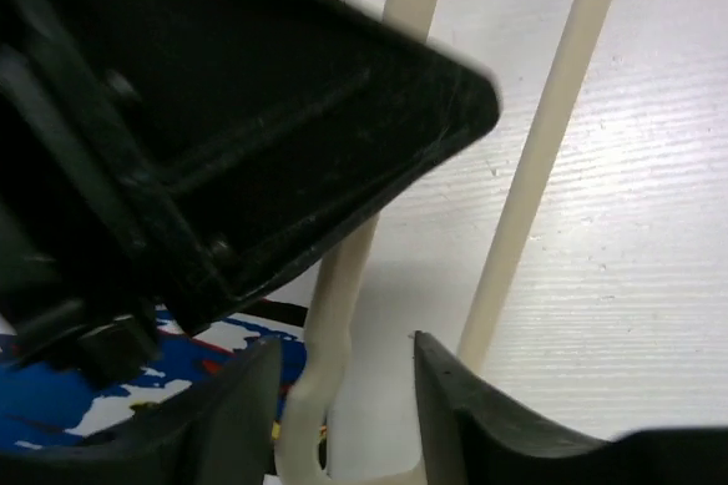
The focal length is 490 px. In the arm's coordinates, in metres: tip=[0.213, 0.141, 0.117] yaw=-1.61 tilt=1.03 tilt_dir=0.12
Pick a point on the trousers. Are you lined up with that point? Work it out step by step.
Trousers: pixel (38, 407)
Going straight down, the gripper lands at: (402, 349)
Gap right in the picture ≈ -0.177 m
Gap up in the picture ≈ -0.027 m
Picture right, in the arm's axes = (cos(yaw), sin(yaw)) = (cos(-1.61), sin(-1.61)) = (-0.039, -0.999)
Picture up, in the arm's axes = (-sin(yaw), cos(yaw)) = (0.999, -0.039)
Move = gap right · picture right + gap up · picture up = -0.177 · (-0.039, -0.999) + (-0.027) · (0.999, -0.039) = (-0.020, 0.178) m
Goal = tip + move = (0.213, 0.141) + (-0.020, 0.178) = (0.193, 0.319) m
Distance to move = √((-0.020)² + 0.178²) = 0.179 m
Lined up (within 0.02 m)? 0.179 ≥ 0.02, so no
